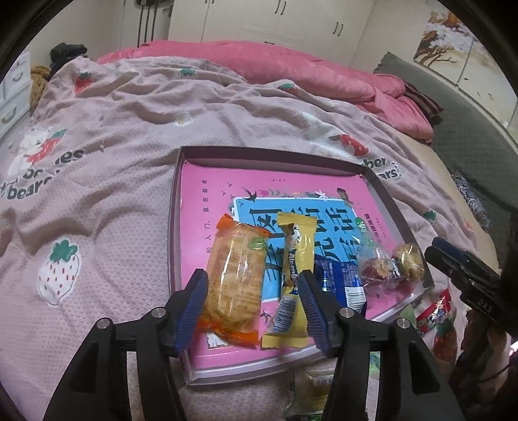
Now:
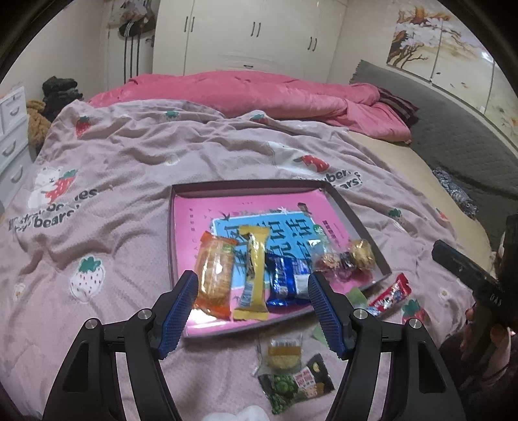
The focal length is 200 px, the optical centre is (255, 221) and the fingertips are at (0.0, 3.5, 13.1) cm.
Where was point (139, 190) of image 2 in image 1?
[136, 152]
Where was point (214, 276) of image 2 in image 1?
[238, 287]
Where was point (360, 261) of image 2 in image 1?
[409, 271]
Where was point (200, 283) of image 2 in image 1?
[217, 296]
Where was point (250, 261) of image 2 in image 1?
[293, 267]
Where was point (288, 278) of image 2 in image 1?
[338, 292]
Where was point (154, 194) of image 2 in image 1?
[156, 158]
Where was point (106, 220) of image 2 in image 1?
[88, 189]
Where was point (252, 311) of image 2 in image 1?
[288, 337]
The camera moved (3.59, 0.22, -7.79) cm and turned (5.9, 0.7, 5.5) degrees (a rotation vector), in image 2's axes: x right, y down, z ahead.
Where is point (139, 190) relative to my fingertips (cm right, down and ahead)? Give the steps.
In image 1: (136, 152)
Lens distortion: too large to triangulate
Estimated depth: about 29.4 cm
Right of the camera: about -19.6 cm
Down from the camera: about -5.3 cm
Offset = (right, down, depth) - fingertips = (-19.6, -5.3, 29.4) - (0.0, 3.5, 13.1) = (-19.6, -8.8, 16.3) cm
Between the fingers? no
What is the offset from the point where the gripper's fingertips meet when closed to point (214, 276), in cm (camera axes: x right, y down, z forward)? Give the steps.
In image 1: (238, 287)
Lens distortion: small
Without the rotation = (238, 287) rotated by (-5.9, -0.7, -5.5) degrees = (242, 312)
Shift in y = 312 - 276 = 36 px
Pixels from centre = 312 - 221 = 91 px
Depth = (focal length * move down - pixels from centre * move ahead) / shift = (200 * 0.22 - 91 * (-7.79)) / 36 = (44 - (-708.89)) / 36 = 752.89 / 36 = 20.9 cm
Right of the camera: about -4.4 cm
Down from the camera: about 6.0 cm
Offset = (right, down, depth) - fingertips = (-4.4, 6.0, 20.9) - (0.0, 3.5, 13.1) = (-4.4, 2.5, 7.8) cm
Between the fingers? no
